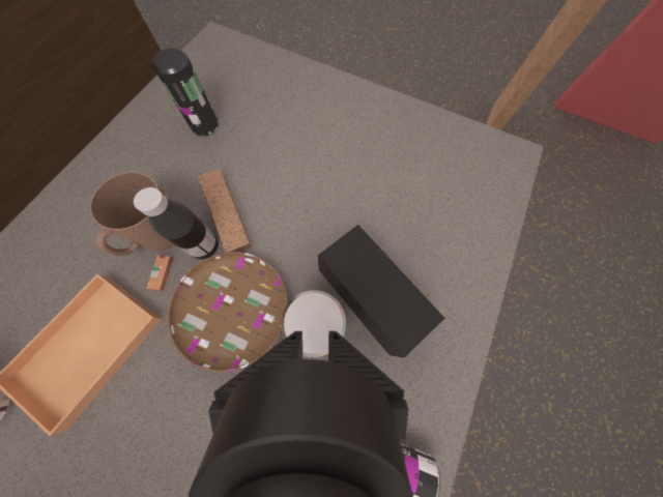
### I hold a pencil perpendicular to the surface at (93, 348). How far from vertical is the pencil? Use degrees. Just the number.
0

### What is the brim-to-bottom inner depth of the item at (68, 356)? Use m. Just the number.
0.021

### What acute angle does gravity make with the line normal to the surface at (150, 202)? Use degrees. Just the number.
1

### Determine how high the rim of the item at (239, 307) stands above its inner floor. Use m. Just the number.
0.016

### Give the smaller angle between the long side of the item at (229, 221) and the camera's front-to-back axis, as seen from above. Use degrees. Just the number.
30

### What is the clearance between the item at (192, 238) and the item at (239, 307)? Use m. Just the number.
0.010

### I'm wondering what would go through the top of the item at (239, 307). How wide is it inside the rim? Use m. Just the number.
0.166

